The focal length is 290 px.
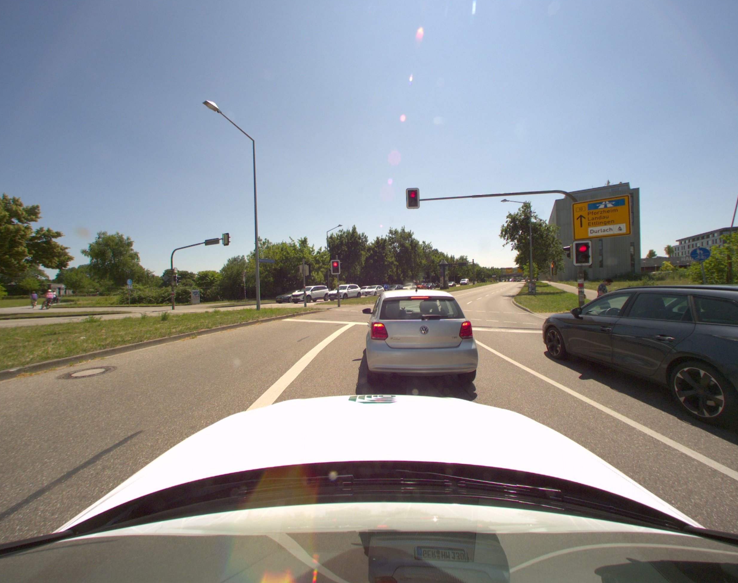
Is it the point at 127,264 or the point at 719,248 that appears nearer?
the point at 719,248

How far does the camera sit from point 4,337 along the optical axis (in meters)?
8.63

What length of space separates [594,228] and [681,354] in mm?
9770

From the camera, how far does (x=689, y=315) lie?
333cm

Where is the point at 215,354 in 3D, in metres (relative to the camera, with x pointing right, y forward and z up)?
(-3.49, 6.60, -1.40)

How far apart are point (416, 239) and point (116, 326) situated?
5521 centimetres

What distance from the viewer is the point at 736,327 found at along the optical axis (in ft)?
9.47

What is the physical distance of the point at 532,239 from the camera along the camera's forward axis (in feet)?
97.7

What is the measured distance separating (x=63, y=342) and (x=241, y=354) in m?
4.85

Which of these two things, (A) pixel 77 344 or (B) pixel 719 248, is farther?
(B) pixel 719 248

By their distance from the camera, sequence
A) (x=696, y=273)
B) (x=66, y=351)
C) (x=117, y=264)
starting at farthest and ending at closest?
(x=117, y=264)
(x=696, y=273)
(x=66, y=351)

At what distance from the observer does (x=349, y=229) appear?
145 ft

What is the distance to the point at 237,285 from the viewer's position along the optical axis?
36.9m

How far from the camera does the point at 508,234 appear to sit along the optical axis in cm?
3439

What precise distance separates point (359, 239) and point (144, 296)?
28.6m

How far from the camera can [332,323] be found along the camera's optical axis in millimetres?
11954

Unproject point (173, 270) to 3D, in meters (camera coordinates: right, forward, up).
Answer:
(-17.30, 25.52, 1.83)

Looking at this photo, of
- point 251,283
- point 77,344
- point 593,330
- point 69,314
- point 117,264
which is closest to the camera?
point 593,330

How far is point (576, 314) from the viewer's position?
16.9 feet

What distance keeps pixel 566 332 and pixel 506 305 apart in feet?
49.0

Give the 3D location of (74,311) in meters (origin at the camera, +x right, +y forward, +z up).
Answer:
(-26.15, 25.58, -1.75)

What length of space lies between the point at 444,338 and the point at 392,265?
212ft

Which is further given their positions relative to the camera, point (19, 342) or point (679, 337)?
point (19, 342)
